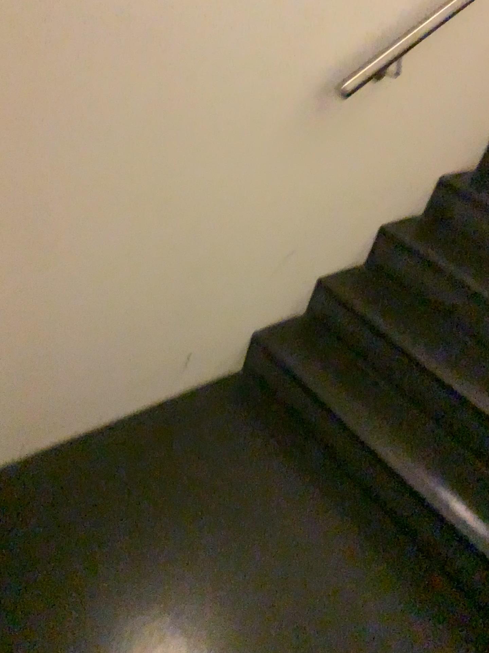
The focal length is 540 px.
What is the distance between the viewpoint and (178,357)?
1.71m

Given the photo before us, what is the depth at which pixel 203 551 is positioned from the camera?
139cm

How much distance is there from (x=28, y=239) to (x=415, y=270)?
1.38 metres

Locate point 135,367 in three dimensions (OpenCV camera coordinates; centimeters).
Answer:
(-32, 14, 160)

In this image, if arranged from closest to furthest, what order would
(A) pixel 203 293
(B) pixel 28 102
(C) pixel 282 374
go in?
1. (B) pixel 28 102
2. (A) pixel 203 293
3. (C) pixel 282 374

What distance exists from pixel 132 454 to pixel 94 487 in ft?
0.49

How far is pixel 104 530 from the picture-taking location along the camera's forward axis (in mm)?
1375

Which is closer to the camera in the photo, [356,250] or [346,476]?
[346,476]

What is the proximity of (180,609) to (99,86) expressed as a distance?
1.15 m

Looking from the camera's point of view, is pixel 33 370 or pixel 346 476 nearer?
pixel 33 370

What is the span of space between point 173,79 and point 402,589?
4.48 ft

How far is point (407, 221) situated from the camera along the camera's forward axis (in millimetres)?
2076

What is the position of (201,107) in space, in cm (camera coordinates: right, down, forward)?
(-9, -46, 117)

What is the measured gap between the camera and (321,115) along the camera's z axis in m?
1.42

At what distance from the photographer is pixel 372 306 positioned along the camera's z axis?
1849mm

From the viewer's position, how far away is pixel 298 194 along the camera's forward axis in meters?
1.58

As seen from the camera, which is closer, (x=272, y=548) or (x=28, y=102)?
(x=28, y=102)

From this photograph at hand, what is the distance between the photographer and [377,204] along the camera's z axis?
190cm

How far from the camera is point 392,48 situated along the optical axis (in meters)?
1.33

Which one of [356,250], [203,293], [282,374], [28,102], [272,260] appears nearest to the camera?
[28,102]

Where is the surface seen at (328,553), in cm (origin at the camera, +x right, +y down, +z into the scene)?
(23, 63, 147)

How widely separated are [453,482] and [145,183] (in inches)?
45.4

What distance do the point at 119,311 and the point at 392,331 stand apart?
91 cm
